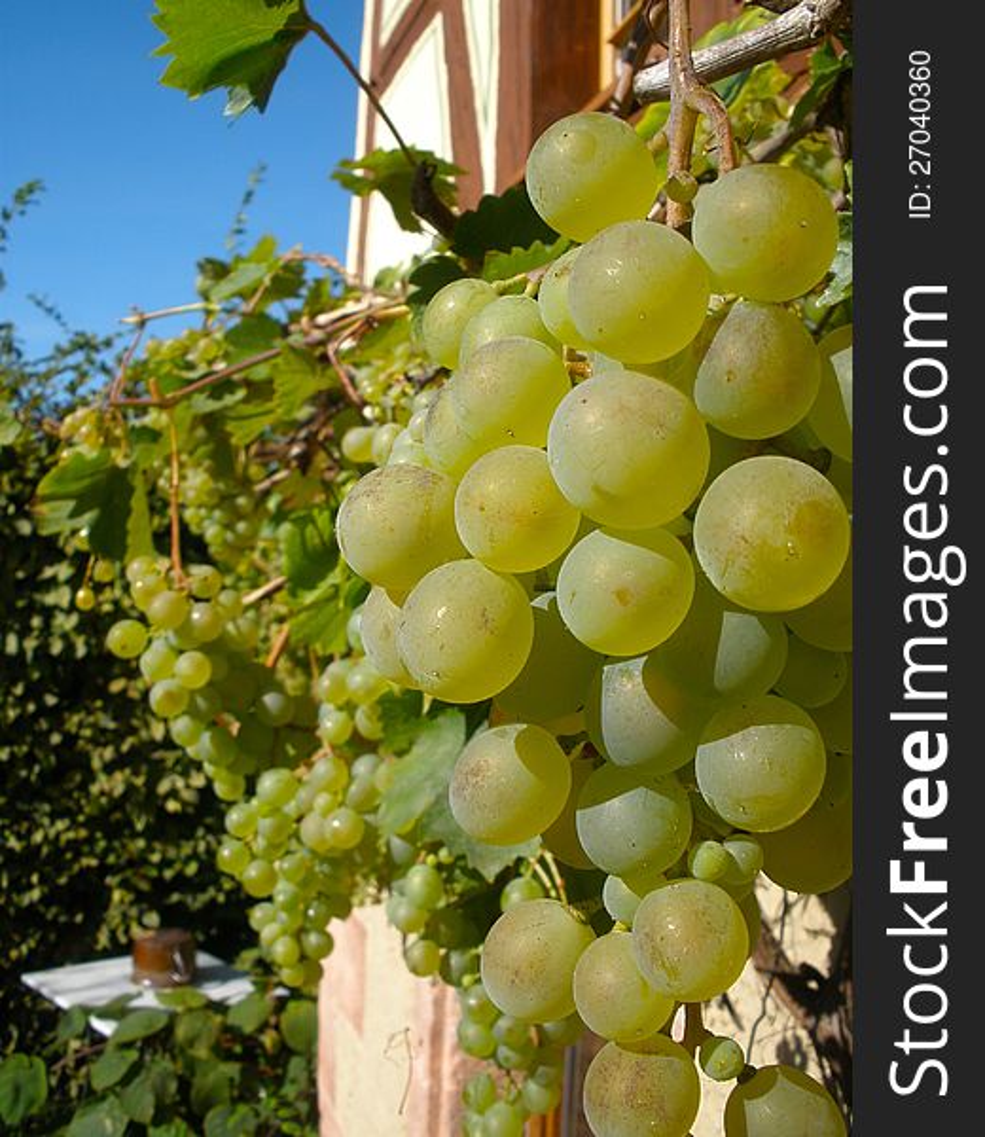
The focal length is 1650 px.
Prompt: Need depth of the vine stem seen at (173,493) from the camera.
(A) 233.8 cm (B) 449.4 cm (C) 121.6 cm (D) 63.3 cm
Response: (D) 63.3 cm

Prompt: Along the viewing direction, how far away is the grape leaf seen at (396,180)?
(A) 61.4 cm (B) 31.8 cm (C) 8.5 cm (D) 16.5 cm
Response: (A) 61.4 cm

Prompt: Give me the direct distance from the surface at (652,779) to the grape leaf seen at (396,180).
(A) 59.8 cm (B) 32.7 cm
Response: (B) 32.7 cm

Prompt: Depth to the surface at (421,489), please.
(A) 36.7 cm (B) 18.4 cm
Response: (A) 36.7 cm

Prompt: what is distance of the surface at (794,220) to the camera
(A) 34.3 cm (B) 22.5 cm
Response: (A) 34.3 cm

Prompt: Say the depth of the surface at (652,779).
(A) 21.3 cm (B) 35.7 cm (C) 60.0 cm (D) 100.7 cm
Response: (B) 35.7 cm

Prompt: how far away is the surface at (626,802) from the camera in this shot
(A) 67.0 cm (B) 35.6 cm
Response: (B) 35.6 cm

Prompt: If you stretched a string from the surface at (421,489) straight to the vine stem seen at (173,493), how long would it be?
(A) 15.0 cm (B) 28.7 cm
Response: (B) 28.7 cm

